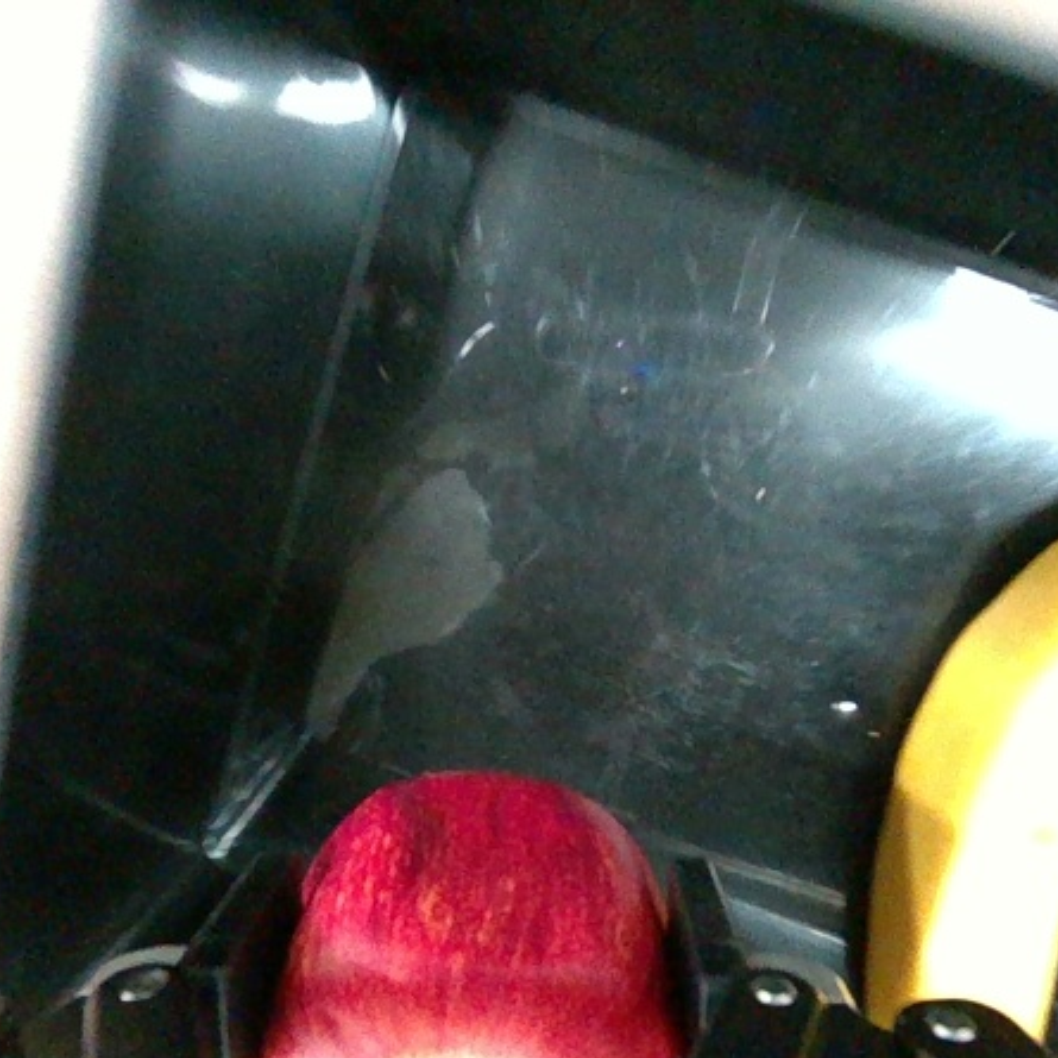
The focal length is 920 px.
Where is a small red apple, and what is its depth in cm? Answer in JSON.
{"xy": [462, 952], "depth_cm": 12.5}
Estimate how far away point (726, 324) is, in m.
0.214
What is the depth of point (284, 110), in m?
0.174
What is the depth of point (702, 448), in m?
0.222
